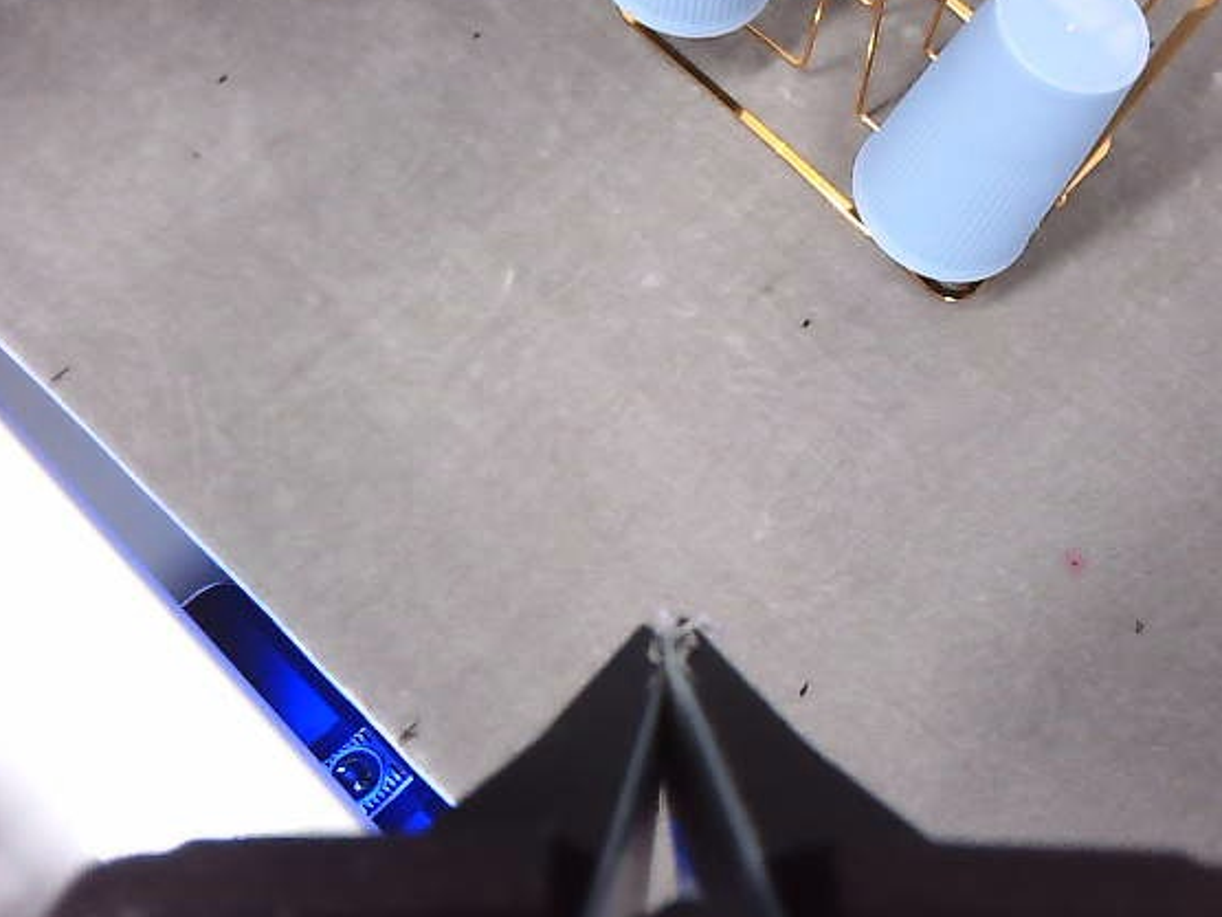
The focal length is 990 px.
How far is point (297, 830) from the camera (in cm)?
38.5
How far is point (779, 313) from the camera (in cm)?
45.7
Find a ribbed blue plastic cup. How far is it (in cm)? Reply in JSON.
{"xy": [970, 161], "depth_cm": 36.5}
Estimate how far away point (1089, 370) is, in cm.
45.8
